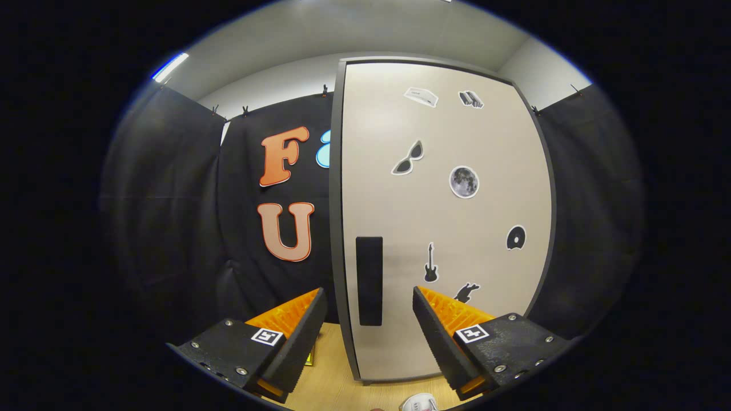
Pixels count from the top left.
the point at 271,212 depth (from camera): 805 mm.
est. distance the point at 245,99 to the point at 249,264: 1254 mm.
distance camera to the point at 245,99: 847 mm.
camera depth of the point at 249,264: 815 mm.
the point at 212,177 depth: 762 mm.
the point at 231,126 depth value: 814 mm.
